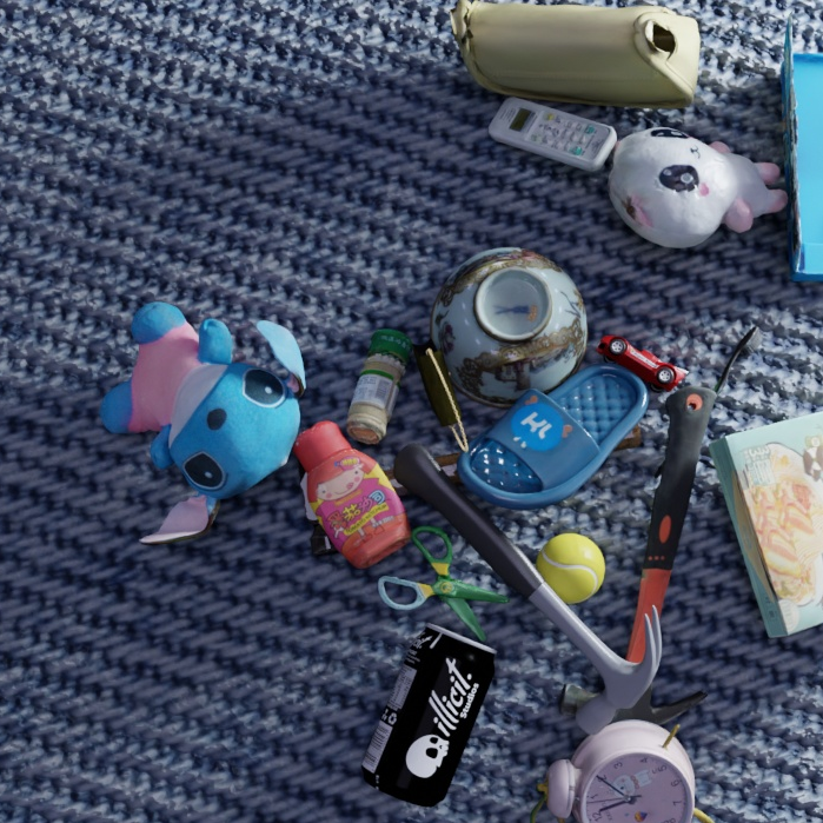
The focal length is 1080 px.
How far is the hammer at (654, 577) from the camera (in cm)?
103.5
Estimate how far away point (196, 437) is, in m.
0.928
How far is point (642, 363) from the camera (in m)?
1.054
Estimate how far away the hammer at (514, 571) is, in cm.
97.6
